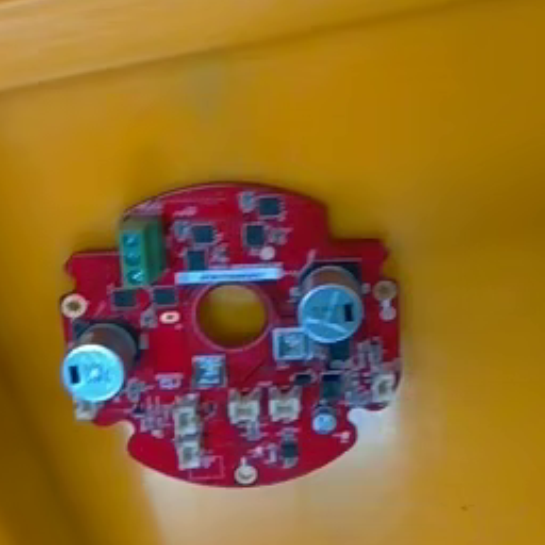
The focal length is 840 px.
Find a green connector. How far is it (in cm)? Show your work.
Pixel: (141, 245)
Endpoints: (142, 218), (142, 286)
Apparent size = 286 − 218 = 68 px
Real size ≈ 1.7 cm
Distance = focal length × real size / apparent size = 840 × 1.7 / 68 = 21.0 cm
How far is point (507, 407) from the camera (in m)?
0.262
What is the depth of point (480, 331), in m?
0.248
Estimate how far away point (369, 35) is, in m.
0.208
